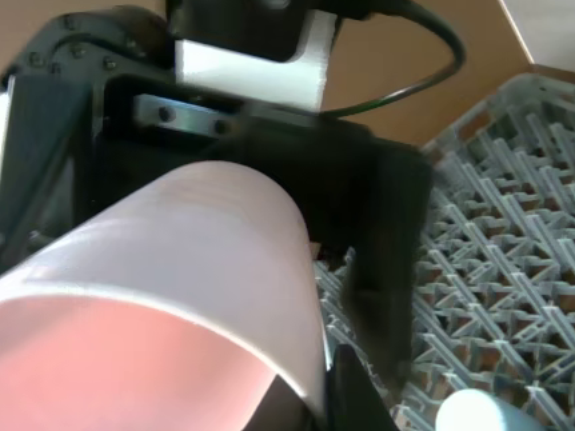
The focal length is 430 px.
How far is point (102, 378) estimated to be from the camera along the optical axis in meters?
0.102

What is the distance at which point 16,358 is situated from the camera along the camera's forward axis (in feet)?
0.295

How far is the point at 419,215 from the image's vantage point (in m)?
0.135

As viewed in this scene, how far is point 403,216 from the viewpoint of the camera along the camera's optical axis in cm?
13.3

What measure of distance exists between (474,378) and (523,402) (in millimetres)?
56

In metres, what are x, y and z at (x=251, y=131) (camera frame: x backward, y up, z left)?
(-0.148, 0.029, 0.012)

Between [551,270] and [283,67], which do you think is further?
[551,270]

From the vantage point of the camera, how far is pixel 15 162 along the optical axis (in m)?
0.114

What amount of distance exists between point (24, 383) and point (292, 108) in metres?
0.112

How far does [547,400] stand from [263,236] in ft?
1.344

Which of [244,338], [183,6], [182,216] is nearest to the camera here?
[244,338]

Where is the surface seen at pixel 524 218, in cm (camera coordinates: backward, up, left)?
(-51.8, -0.3, -29.7)

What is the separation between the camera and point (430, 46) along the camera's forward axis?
78.8 cm

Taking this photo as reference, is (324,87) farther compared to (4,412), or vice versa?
(324,87)

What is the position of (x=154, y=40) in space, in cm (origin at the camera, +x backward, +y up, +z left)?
(-21.7, 8.7, 6.6)

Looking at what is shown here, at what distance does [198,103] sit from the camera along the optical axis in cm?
15.8

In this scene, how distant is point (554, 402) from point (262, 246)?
41.3 centimetres

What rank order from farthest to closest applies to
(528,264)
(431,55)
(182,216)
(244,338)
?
(431,55), (528,264), (182,216), (244,338)

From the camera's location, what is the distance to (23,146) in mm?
117

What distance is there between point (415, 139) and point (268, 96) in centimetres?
76.4

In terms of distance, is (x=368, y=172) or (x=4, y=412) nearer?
(x=4, y=412)

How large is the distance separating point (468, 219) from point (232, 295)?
2.033 feet

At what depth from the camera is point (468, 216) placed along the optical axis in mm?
628
